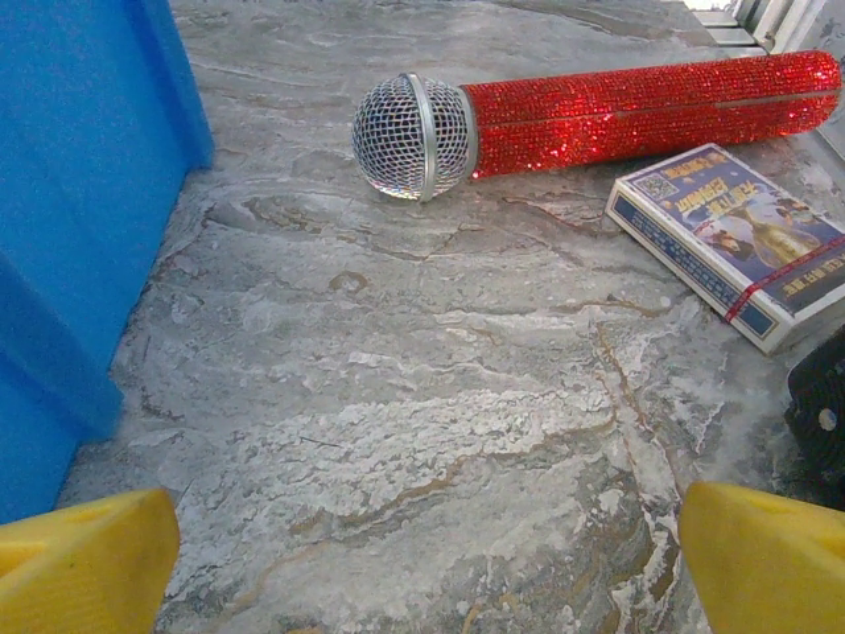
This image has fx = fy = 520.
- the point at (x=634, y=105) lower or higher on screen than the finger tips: higher
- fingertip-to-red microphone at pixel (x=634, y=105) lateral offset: right 9 cm
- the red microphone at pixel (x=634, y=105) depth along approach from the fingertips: 17 cm
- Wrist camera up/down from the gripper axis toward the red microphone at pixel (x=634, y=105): up
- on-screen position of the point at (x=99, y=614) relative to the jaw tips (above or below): below
